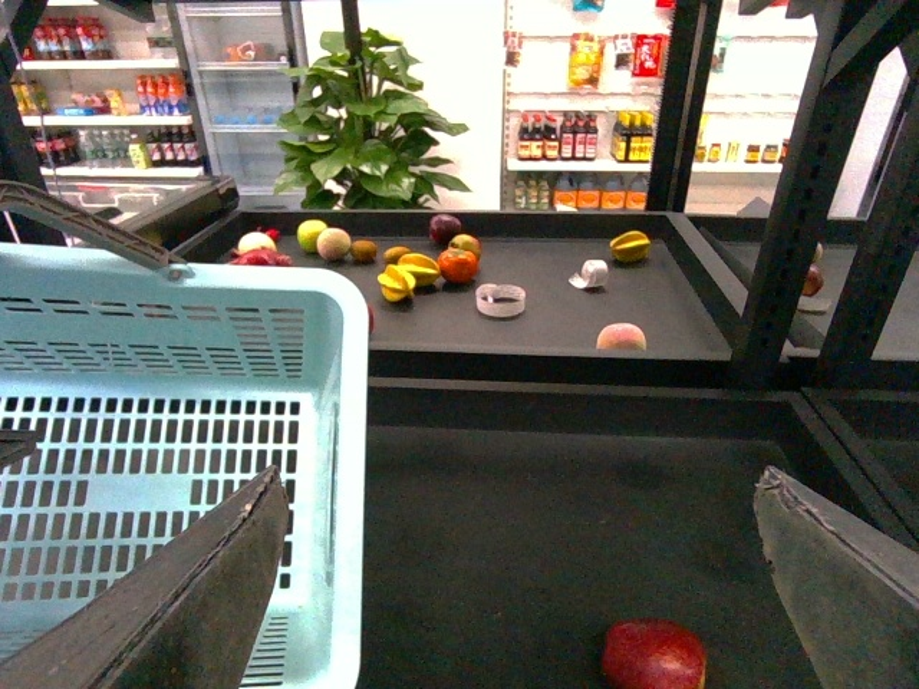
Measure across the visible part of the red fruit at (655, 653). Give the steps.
Real size ≈ 8.6 cm
Opposite edges: (602, 653), (705, 653)
Size in the image = 705 − 602 = 103 px
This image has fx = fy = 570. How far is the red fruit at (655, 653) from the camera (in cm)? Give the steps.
Depth = focal length × real size / size in the image = 570 × 8.6 / 103 = 47.6 cm
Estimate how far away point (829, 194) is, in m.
0.696
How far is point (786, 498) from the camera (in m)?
0.091
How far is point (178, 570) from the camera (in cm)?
7.2
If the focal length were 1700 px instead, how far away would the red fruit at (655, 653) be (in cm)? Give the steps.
Depth = focal length × real size / size in the image = 1700 × 8.6 / 103 = 141.9 cm
